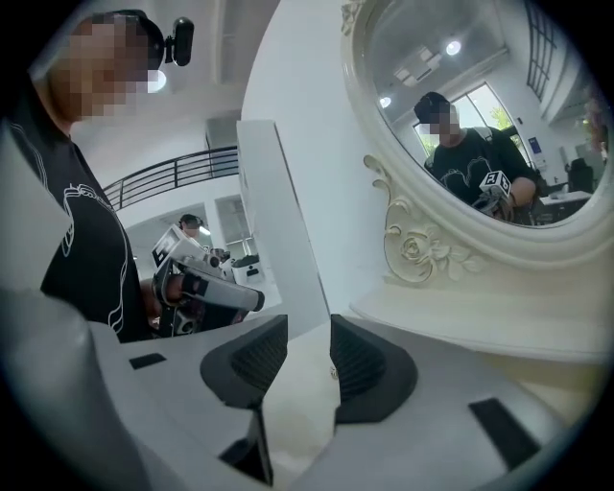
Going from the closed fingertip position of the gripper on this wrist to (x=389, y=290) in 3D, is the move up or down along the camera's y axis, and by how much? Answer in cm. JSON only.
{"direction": "down", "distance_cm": 5.7}

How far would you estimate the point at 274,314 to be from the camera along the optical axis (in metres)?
0.727

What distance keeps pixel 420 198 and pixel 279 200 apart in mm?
696

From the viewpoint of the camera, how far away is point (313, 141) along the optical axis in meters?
0.526

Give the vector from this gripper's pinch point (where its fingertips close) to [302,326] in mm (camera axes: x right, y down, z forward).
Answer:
(-18, 421, 672)

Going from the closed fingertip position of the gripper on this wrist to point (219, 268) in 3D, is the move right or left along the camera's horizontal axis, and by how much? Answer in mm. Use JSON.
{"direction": "left", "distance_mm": 140}

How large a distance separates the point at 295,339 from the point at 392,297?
292 millimetres

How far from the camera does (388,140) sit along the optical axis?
0.229m

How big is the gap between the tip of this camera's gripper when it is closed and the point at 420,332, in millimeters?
192

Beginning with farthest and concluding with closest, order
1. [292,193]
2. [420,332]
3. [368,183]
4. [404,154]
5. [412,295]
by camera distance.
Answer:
[292,193], [368,183], [412,295], [404,154], [420,332]

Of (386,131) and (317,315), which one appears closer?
(386,131)

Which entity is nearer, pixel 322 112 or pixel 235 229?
pixel 322 112

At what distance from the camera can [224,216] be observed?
300.8cm

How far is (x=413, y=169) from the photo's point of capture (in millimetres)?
209

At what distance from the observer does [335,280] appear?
0.682 meters

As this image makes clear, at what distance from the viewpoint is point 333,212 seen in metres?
0.559

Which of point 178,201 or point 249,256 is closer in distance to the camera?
point 249,256

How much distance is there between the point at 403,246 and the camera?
0.891ft

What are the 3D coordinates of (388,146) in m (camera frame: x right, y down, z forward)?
(0.161, -0.197, 0.233)

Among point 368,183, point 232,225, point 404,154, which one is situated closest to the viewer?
point 404,154

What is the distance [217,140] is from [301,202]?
3837mm

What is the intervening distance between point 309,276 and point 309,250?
149mm

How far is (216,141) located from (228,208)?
182.2 cm

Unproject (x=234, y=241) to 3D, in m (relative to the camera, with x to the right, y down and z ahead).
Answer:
(-1.657, -0.092, 3.113)

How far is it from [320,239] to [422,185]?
531 mm

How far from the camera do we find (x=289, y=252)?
0.786 meters

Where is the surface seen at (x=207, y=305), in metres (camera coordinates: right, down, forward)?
(-0.138, 0.084, 0.171)
